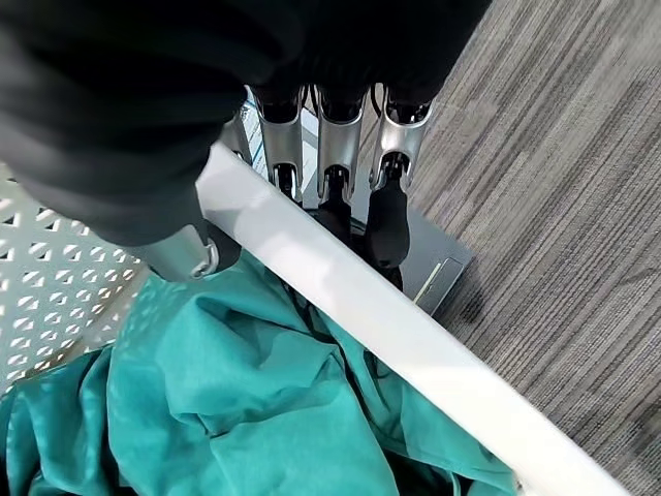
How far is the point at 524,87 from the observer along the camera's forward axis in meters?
0.72

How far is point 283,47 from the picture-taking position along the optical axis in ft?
0.18

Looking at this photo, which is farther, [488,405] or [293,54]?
[488,405]

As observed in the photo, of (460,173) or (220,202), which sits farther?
(460,173)

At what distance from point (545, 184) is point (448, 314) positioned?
1.079ft

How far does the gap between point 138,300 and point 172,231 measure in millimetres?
89

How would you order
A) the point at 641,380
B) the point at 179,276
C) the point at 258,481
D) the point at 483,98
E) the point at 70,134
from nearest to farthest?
the point at 70,134 < the point at 179,276 < the point at 258,481 < the point at 641,380 < the point at 483,98

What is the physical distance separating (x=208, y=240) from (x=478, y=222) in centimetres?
76.6

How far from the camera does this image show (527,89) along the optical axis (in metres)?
0.72

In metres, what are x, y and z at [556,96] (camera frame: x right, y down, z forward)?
(0.505, -0.347, 0.674)

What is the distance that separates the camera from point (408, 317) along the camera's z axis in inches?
3.68

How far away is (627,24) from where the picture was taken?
0.60 meters

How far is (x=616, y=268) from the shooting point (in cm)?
55.6

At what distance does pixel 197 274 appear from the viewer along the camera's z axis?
84mm

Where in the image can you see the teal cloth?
[228, 402]

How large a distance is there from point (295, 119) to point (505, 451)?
0.413 ft

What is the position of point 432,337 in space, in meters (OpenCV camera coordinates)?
(0.034, 0.021, 0.093)

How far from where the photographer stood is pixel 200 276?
0.281ft
